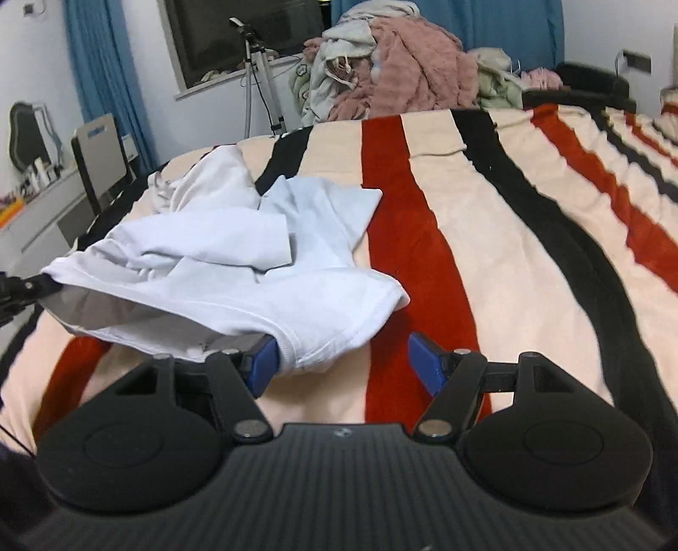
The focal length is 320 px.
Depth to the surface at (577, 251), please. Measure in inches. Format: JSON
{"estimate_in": 10.6}

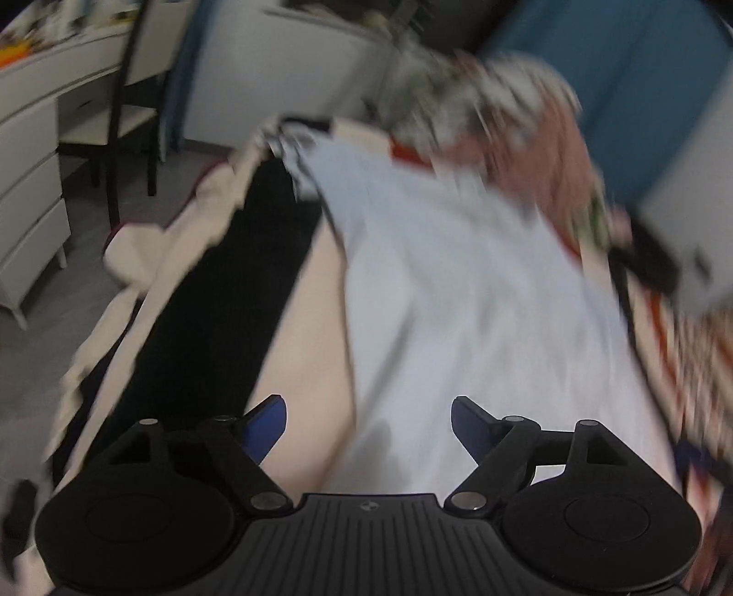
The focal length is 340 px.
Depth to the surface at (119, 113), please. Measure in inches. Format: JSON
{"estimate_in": 27.2}

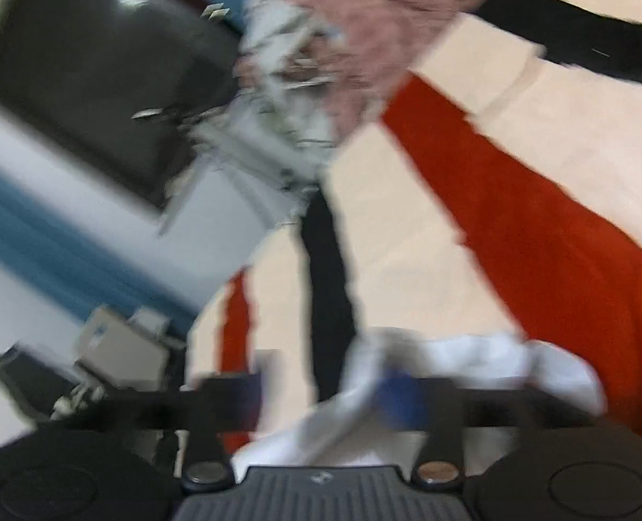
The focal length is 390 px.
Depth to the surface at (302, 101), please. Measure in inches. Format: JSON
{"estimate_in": 44.3}

